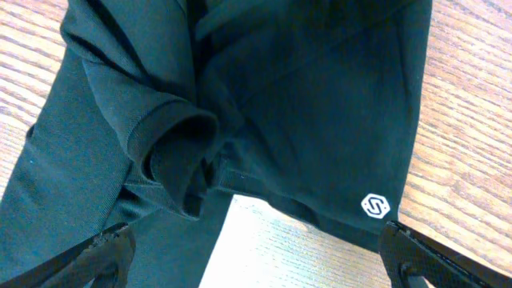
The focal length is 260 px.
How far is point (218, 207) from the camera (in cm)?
19.4
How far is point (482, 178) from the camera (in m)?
0.199
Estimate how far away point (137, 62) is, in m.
0.145
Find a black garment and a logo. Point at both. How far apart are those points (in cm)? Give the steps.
Black garment: pixel (253, 102), depth ≈ 17.8 cm
Logo: pixel (374, 204), depth ≈ 18.9 cm
Offset across the image ≈ 11.4 cm
Depth offset = 18.9 - 17.8 = 1.1 cm
Straight-line distance = √(offset across the image² + depth offset²) = √(11.4² + 1.1²) = 11.5 cm
